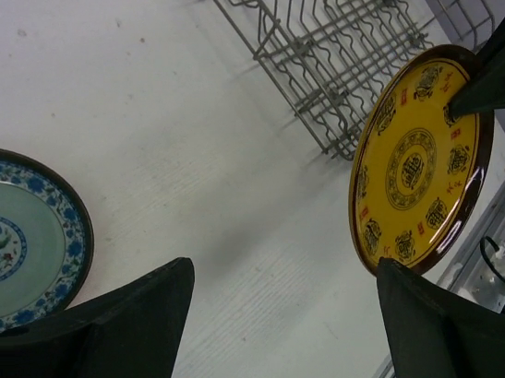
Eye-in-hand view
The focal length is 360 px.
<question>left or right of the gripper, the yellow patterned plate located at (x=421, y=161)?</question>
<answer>Right!</answer>
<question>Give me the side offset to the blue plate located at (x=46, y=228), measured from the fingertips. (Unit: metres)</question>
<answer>0.193m left, approximately.</answer>
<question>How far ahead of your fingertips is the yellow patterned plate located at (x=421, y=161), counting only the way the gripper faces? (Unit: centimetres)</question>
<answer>10.5cm along the approach axis.</answer>
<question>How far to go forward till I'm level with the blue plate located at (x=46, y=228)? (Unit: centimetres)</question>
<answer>9.6cm ahead.</answer>
